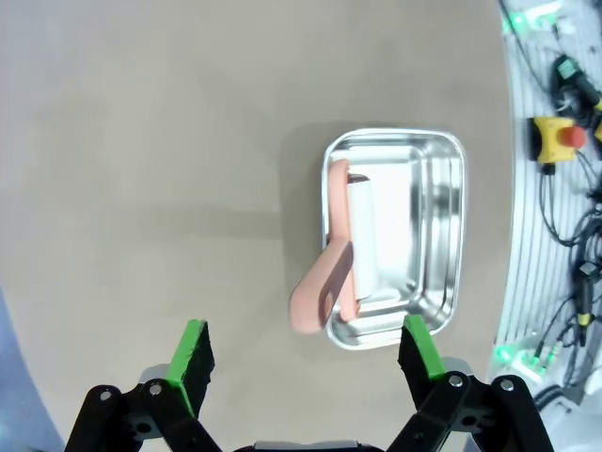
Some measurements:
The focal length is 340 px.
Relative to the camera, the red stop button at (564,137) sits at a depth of 0.427 m.
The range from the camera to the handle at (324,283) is 0.175 m.
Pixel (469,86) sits 0.313 m from the camera.
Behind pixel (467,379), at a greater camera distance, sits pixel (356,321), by 0.228 m.
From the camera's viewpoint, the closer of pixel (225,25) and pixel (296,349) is pixel (225,25).
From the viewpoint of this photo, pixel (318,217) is 0.315 m away.
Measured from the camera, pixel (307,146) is 0.300 m away.
